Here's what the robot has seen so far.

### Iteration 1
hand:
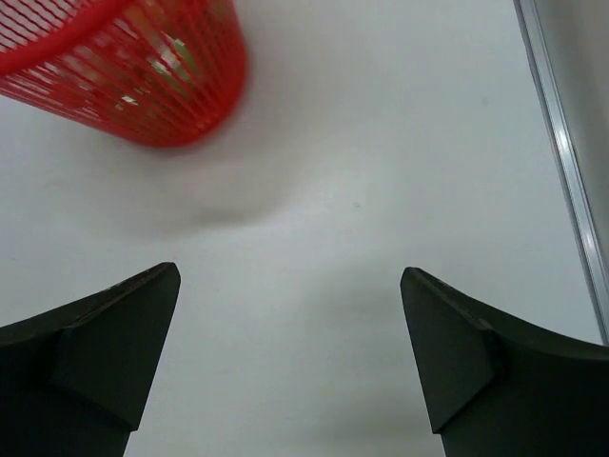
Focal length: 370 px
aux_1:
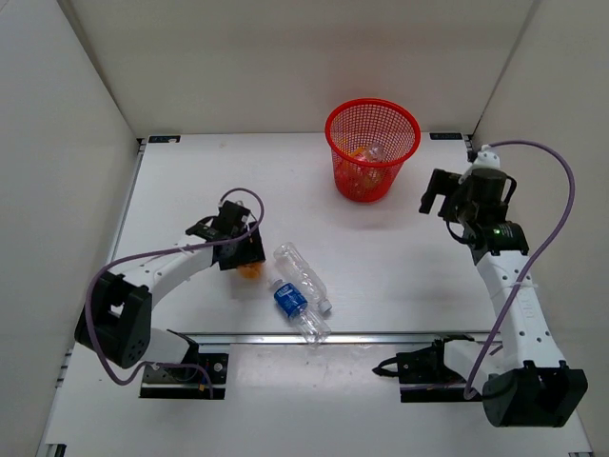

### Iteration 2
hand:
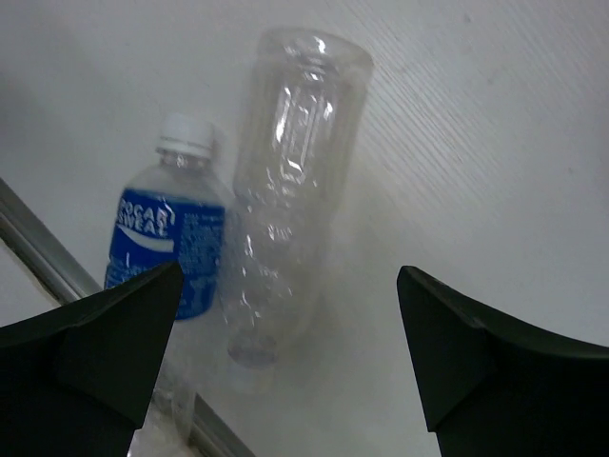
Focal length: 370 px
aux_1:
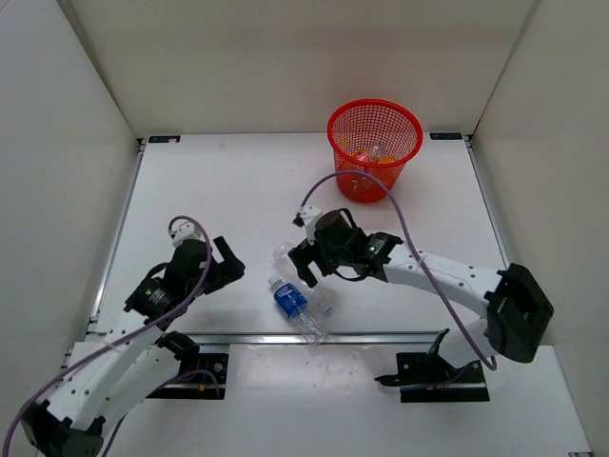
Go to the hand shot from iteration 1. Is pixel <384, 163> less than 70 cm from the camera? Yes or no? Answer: yes
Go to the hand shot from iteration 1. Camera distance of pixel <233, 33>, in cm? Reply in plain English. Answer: It's about 34.2 cm away.
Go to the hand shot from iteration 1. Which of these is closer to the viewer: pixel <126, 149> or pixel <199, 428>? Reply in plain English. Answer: Should be pixel <199, 428>.
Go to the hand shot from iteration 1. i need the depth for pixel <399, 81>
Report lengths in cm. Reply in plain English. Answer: The camera is 38.9 cm from pixel <399, 81>.
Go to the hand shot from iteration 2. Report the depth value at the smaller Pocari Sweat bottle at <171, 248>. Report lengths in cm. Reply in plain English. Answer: The smaller Pocari Sweat bottle at <171, 248> sits about 21.1 cm away.
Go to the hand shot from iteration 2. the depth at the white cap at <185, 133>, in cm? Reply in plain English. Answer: It's 23.3 cm away.
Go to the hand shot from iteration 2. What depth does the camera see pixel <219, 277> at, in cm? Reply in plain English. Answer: It's 26.1 cm away.
